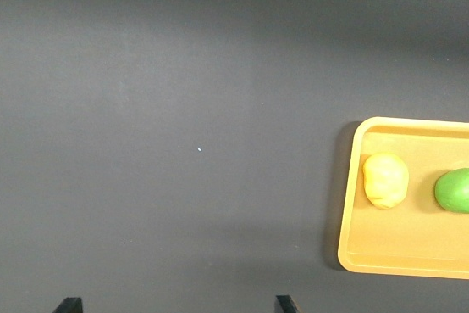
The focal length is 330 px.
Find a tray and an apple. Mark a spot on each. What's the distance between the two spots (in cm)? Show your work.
Tray: at (367, 258), depth ≈ 58.3 cm
Apple: at (454, 191), depth ≈ 53.1 cm
Difference across the image ≈ 16.6 cm
Depth difference = 58.3 − 53.1 = 5.2 cm
Straight-line distance = √(difference across the image² + depth difference²) = √(16.6² + 5.2²) = 17.4 cm
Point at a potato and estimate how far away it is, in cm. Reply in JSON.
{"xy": [385, 180], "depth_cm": 52.8}
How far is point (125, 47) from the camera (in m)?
0.54
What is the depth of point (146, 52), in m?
0.54
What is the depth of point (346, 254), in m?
0.57
